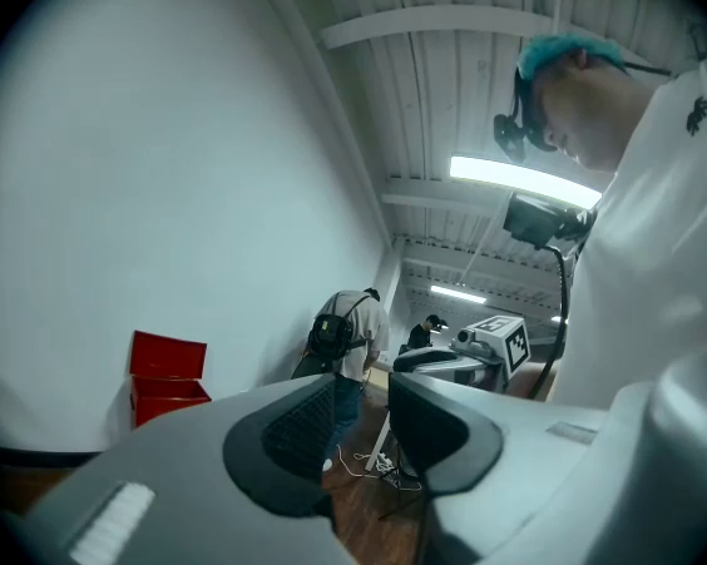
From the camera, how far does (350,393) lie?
87.5 cm

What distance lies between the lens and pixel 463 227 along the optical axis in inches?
73.73

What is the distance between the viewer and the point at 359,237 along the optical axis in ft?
5.908

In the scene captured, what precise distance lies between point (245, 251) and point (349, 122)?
1.023 m

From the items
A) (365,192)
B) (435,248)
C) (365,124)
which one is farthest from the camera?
(435,248)

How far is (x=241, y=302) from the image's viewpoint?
0.865 meters

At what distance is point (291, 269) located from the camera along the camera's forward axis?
1.127 m

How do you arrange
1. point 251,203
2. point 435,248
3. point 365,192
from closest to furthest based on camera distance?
point 251,203 < point 365,192 < point 435,248

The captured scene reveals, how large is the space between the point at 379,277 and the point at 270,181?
1.845 metres

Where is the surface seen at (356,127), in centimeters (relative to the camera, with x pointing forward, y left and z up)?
(109.4, 0.0, 106.9)

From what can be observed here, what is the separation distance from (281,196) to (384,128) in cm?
99.8

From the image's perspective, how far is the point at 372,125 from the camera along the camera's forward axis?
4.062 feet

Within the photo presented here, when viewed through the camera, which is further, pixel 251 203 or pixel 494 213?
pixel 494 213

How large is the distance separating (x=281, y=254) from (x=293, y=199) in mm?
319

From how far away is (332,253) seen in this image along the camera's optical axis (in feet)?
4.822

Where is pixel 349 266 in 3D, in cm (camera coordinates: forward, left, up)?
(173.8, 4.2, 15.1)

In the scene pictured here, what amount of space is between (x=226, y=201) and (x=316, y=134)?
0.703 meters

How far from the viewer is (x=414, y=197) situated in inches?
58.41

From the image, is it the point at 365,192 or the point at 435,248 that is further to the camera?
the point at 435,248

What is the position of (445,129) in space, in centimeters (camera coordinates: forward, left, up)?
(103.5, -62.5, 109.7)

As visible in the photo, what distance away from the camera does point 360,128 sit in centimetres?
112.5

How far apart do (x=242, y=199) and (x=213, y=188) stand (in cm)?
14.1
